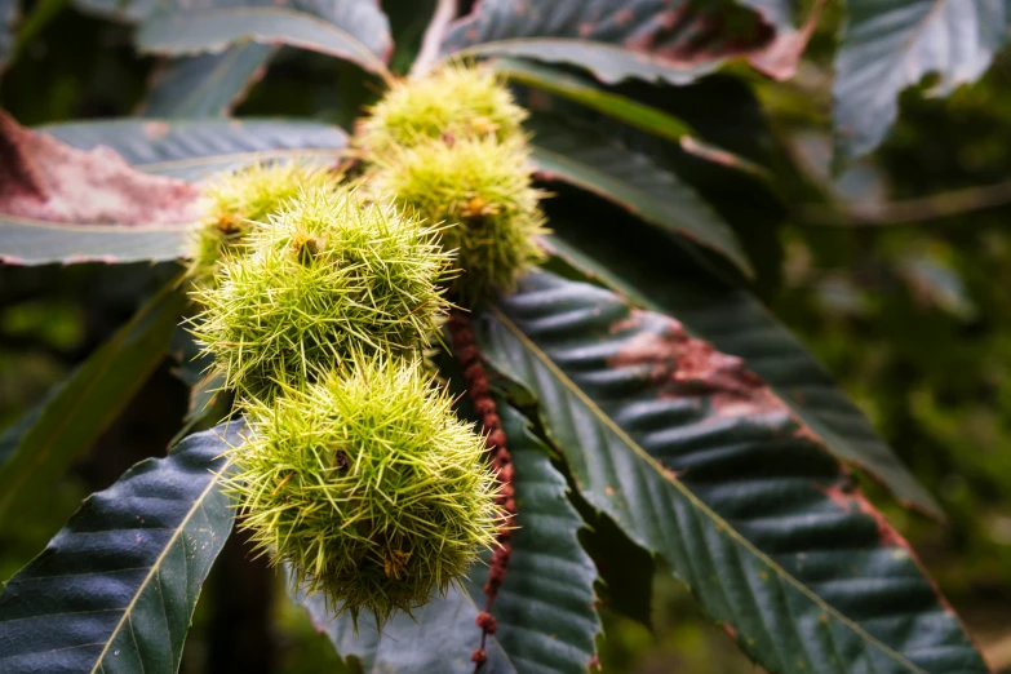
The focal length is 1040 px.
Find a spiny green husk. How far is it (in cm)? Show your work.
Position in the image: (366, 488)
Endpoints: (247, 413), (477, 555)
Size in pixels = sqrt((477 - 247)^2 + (555 - 413)^2) = 270 px
Actual size: about 5.8 cm
Distance from the camera = focal length * actual size / size in pixels = 1040 * 5.8 / 270 = 22.3 cm
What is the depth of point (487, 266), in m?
0.290
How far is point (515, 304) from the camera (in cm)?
31.2
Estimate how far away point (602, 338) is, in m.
0.307
